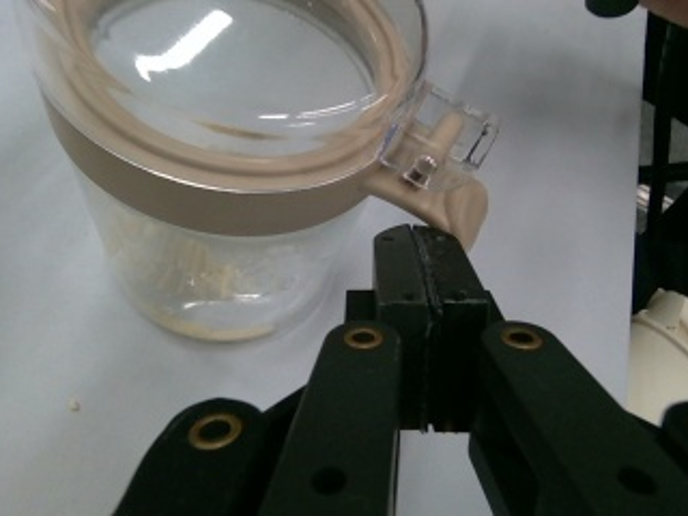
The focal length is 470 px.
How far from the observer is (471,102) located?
0.253 meters

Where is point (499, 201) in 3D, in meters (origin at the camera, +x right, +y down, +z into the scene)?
(0.076, -0.028, 0.225)

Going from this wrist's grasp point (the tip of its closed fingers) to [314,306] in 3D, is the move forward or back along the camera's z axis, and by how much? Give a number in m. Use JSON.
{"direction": "forward", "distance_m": 0.064}

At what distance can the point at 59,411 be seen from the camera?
0.142 metres

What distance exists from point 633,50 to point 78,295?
14.57 inches

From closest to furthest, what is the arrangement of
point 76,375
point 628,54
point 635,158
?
point 76,375 < point 635,158 < point 628,54

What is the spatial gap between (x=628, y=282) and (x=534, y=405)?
7.92 inches

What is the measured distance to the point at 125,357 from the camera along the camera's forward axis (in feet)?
0.502

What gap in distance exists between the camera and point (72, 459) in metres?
0.137

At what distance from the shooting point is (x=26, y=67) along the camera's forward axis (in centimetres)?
19.3

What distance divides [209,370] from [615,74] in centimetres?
31.2

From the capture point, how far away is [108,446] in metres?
0.141

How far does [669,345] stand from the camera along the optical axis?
8.62 inches

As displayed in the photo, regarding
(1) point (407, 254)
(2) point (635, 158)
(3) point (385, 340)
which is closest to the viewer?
(3) point (385, 340)

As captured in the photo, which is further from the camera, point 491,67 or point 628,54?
point 628,54

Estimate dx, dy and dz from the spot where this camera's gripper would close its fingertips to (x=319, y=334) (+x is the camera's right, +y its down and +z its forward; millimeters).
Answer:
(-24, 20, 59)

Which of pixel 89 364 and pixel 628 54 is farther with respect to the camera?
pixel 628 54

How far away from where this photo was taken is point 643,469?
48 mm

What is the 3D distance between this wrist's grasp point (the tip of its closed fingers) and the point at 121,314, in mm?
101

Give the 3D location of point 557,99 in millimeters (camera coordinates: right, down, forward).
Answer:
(128, -95, 273)

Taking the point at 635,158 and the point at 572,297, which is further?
the point at 635,158

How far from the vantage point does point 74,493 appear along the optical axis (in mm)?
134

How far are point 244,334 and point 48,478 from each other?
0.067 m

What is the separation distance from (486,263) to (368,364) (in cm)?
15.1

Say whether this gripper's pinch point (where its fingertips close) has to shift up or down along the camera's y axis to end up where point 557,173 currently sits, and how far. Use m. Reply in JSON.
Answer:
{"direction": "up", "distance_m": 0.053}

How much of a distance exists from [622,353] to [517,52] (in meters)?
0.189

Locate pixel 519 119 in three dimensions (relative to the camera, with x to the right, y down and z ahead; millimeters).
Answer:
(98, -78, 257)
